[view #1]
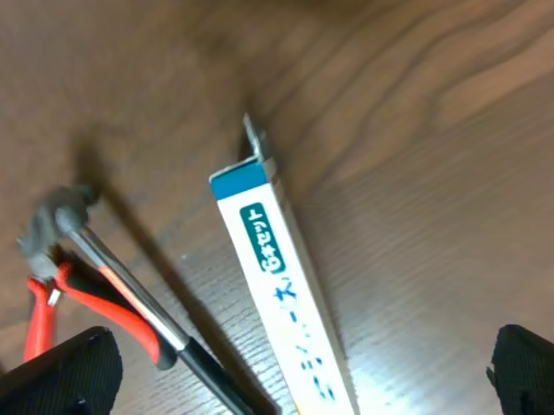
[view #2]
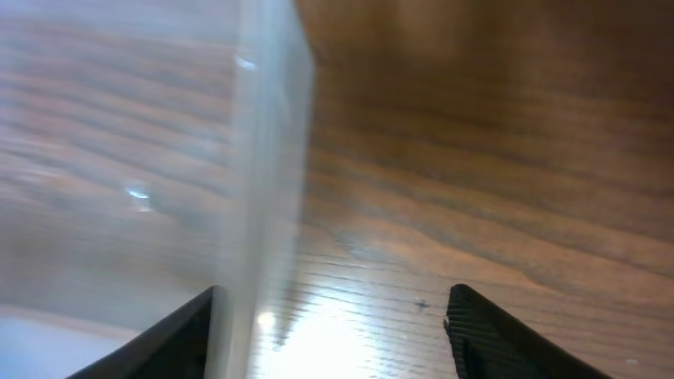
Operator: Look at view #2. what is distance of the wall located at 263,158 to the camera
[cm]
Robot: 16.2 cm
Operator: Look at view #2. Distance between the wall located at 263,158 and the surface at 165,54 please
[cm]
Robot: 6.9 cm
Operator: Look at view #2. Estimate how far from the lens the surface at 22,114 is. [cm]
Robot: 17.4 cm
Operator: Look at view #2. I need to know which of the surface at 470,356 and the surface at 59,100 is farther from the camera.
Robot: The surface at 59,100
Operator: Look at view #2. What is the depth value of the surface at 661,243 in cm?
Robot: 14.7 cm
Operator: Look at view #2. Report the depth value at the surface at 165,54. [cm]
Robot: 16.3 cm
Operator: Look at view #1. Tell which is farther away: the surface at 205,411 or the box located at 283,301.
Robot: The surface at 205,411
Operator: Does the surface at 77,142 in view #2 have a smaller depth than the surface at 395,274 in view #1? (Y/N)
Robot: Y
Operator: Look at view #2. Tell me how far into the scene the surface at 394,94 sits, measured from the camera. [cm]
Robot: 15.4 cm
